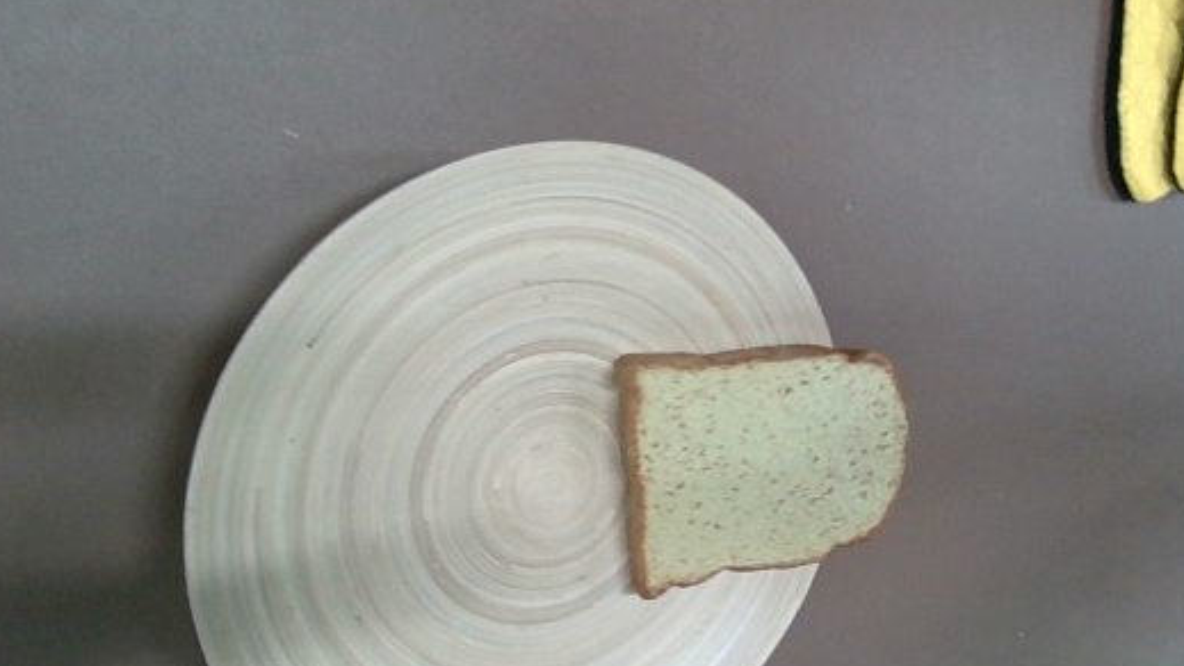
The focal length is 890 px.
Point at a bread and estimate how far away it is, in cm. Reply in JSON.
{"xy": [765, 452], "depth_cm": 42.0}
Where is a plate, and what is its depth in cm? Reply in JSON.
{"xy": [404, 502], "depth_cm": 36.0}
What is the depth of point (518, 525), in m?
0.40
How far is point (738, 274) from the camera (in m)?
0.41
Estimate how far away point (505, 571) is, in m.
0.40
